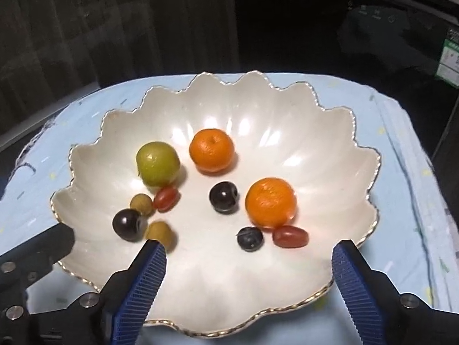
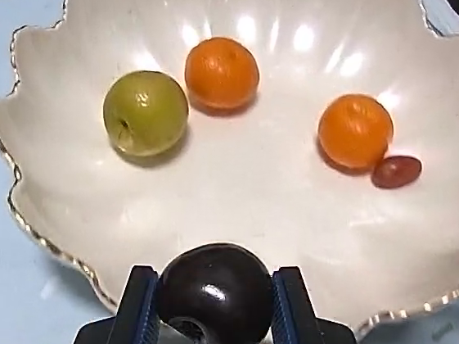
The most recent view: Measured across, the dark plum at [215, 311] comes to 28 millimeters.
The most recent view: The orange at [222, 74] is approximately 46 millimeters in width.
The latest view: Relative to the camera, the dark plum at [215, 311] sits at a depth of 106 millimeters.
